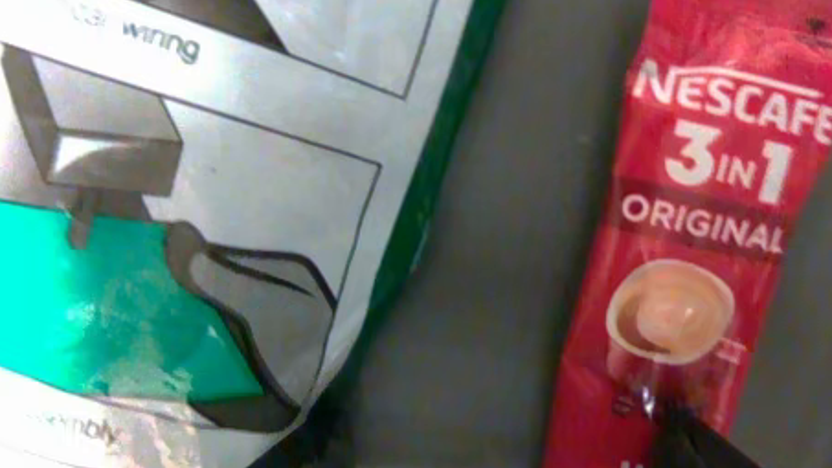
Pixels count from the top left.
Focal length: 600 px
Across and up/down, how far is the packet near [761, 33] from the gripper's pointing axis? You'd move 3.4 centimeters to the right and 6.1 centimeters up.
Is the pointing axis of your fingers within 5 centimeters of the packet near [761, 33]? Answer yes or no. no
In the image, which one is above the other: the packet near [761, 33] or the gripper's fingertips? In the image, the packet near [761, 33] is above the gripper's fingertips.
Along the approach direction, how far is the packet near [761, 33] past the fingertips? Still 0.7 centimeters.
